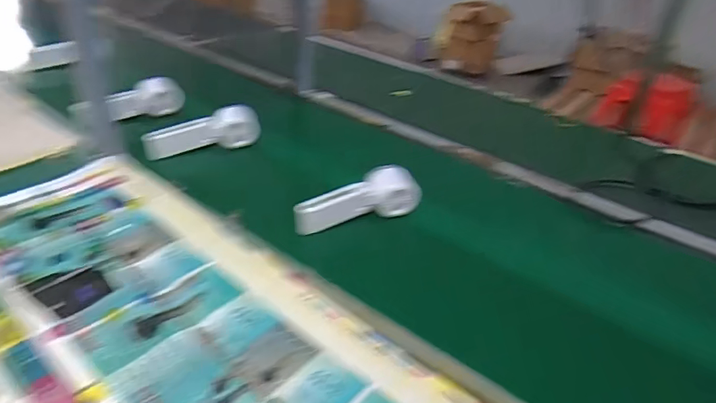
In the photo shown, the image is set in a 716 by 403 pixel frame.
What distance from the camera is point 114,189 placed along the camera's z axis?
0.686 m

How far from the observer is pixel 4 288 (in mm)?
516

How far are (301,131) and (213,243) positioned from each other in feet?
1.139

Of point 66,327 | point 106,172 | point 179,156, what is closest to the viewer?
point 66,327

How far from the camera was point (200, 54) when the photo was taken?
1.263 meters

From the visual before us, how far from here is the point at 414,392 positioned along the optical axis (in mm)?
449

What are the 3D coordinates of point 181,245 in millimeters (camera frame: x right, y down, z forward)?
(-212, 53, 597)

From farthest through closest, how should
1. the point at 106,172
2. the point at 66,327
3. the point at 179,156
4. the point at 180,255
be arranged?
the point at 179,156, the point at 106,172, the point at 180,255, the point at 66,327

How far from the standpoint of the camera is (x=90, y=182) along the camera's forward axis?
70.2 centimetres

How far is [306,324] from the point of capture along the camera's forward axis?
50.4cm

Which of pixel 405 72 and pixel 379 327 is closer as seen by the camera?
pixel 379 327

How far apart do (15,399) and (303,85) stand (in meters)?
0.795

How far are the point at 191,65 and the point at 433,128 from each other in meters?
0.610

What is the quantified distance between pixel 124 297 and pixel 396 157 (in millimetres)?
473

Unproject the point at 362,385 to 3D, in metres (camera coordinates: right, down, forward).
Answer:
(0.004, 0.167, 0.450)

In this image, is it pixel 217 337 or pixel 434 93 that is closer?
pixel 217 337

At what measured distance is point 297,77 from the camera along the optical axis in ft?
3.508

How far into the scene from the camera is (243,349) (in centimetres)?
47.9

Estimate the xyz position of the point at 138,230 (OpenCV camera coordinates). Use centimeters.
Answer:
(-27.3, 3.6, 61.4)

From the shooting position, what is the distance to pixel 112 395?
0.424m

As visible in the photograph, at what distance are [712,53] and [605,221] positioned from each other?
938 mm

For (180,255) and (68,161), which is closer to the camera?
(180,255)

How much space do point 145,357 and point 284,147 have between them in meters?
0.459
